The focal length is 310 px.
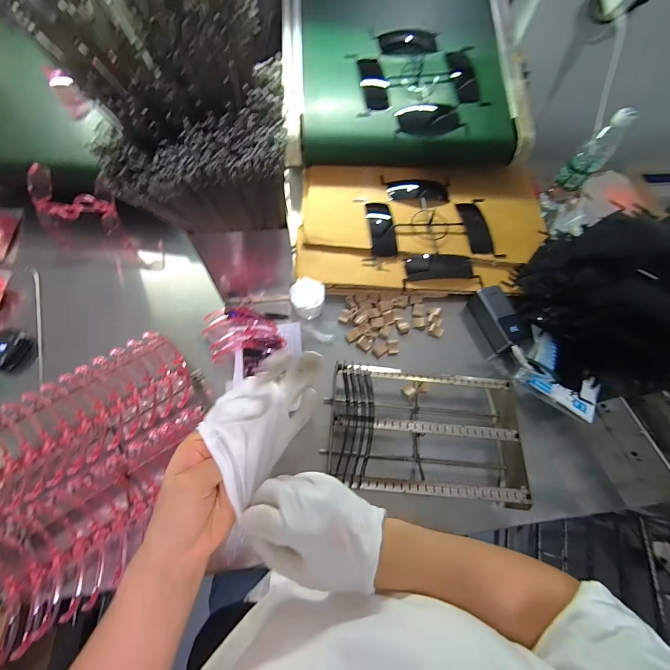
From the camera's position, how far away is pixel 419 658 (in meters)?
0.208

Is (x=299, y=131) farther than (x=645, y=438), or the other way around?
(x=299, y=131)

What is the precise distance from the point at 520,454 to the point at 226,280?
62.7 centimetres

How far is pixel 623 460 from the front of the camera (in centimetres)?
55.6

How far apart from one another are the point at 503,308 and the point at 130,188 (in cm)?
63.8

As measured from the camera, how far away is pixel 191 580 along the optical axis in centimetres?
26.2

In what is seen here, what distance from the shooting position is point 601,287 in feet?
1.752

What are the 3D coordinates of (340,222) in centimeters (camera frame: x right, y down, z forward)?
(1.3, -25.4, 69.6)

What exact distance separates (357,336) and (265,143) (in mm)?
360

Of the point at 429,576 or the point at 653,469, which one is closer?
the point at 429,576

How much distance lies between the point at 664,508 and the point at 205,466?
73.3 cm

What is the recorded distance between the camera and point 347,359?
2.028 ft

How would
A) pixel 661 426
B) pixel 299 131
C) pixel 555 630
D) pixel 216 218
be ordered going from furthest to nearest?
pixel 299 131 > pixel 661 426 > pixel 216 218 > pixel 555 630

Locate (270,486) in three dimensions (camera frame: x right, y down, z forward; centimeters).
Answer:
(-5.8, 13.5, 27.5)

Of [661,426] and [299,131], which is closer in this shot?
[661,426]

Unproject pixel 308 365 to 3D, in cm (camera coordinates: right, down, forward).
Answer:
(-2.7, 3.2, 32.1)

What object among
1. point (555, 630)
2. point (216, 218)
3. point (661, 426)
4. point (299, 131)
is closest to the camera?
point (555, 630)

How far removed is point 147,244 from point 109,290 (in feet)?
0.843

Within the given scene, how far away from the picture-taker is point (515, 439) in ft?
1.601

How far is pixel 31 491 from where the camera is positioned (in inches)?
15.43

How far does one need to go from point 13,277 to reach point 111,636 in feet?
2.374

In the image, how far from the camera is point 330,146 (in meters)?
0.748

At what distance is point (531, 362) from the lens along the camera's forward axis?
0.584 metres
